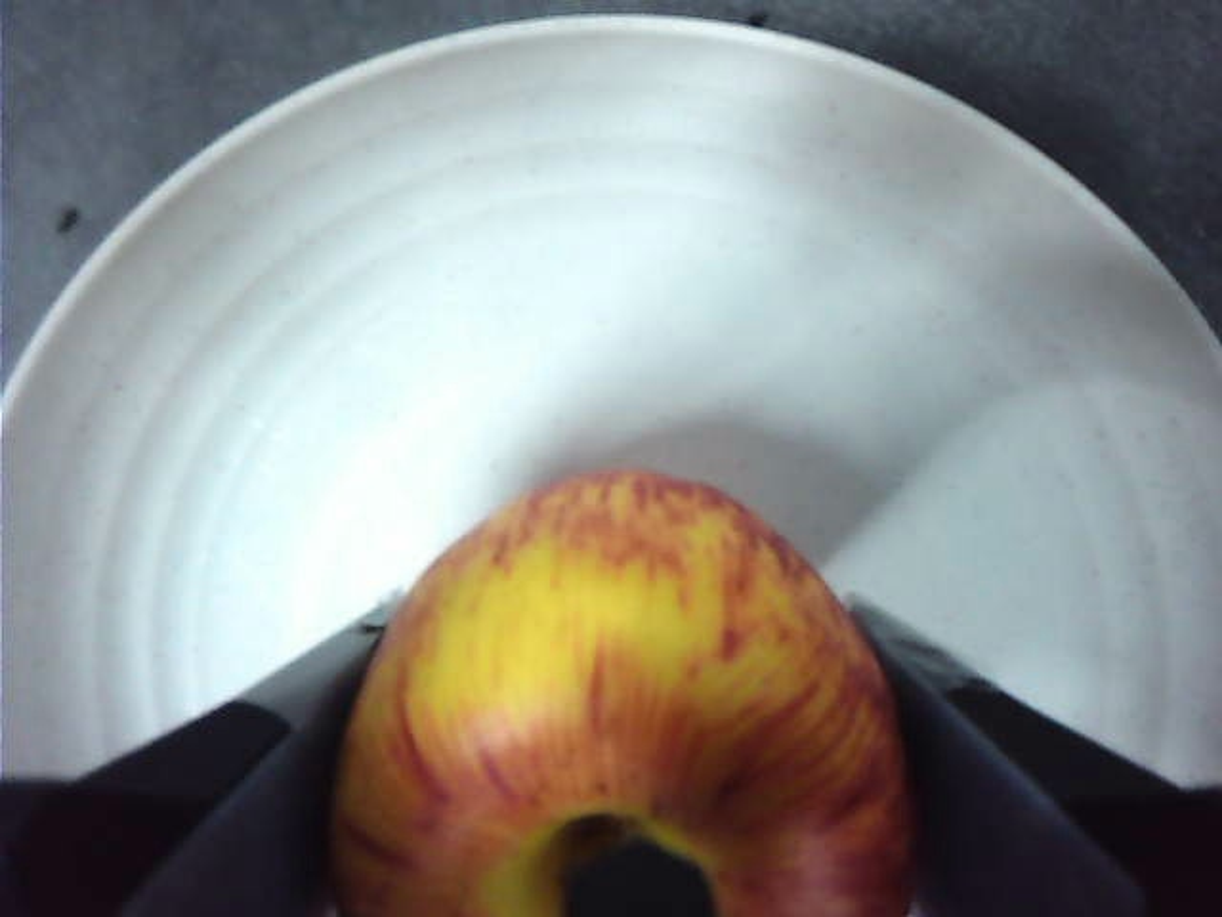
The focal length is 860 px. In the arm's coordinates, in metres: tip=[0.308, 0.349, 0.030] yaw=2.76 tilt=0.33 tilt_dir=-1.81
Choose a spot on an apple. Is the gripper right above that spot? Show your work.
Apple: at (621, 767)
Going straight down, the gripper lands at: (625, 622)
Offset right in the image ~ 0.002 m
Offset up in the image ~ 0.000 m
Image right, in the arm's axes = (cos(yaw), sin(yaw)) = (cos(2.76), sin(2.76)) = (-0.928, 0.372)
Image up, in the arm's axes = (-sin(yaw), cos(yaw)) = (-0.372, -0.928)
Move = offset right * image right + offset up * image up = 0.002 * (-0.928, 0.372) + 0.000 * (-0.372, -0.928) = (-0.002, 0.001) m
Target = tip + move = (0.308, 0.349) + (-0.002, 0.001) = (0.306, 0.350) m
Length of the move = sqrt((-0.002)**2 + 0.001**2) = 0.002 m
Lined up (within 0.02 m)? 0.002 < 0.02, so yes
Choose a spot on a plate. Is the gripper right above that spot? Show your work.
Plate: at (384, 287)
Going straight down, the gripper lands at: (625, 622)
Offset right in the image ~ -0.038 m
Offset up in the image ~ 0.051 m
Image right, in the arm's axes = (cos(yaw), sin(yaw)) = (cos(2.76), sin(2.76)) = (-0.928, 0.372)
Image up, in the arm's axes = (-sin(yaw), cos(yaw)) = (-0.372, -0.928)
Move = offset right * image right + offset up * image up = -0.038 * (-0.928, 0.372) + 0.051 * (-0.372, -0.928) = (0.016, -0.061) m
Target = tip + move = (0.308, 0.349) + (0.016, -0.061) = (0.324, 0.288) m
Length of the move = sqrt(0.016**2 + (-0.061)**2) = 0.063 m
Lined up (within 0.02 m)? 0.063 >= 0.02, so no
